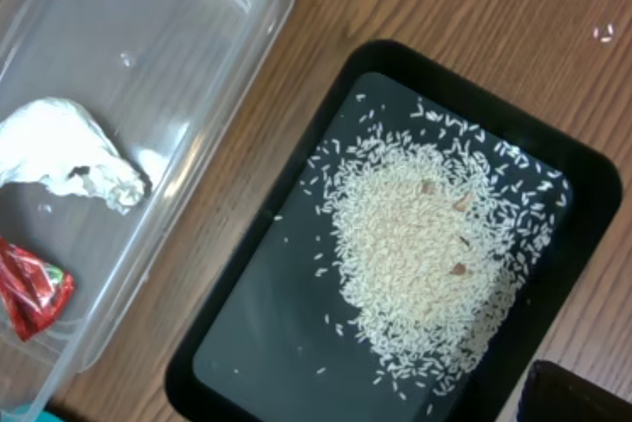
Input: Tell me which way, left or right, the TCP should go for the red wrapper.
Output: Horizontally, the red wrapper is offset from the gripper to the left.
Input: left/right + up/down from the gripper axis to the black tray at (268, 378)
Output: To line the gripper up with the black tray at (268, 378) in its own frame, it should move 8 millimeters to the right and 206 millimeters down.
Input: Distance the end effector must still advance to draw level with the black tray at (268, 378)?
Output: Along the tool axis, the black tray sits beyond the tool tip by 219 millimeters.
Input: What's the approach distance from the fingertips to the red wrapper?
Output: Moving straight along its axis, the tool tip reaches the level of the red wrapper after 239 millimeters.
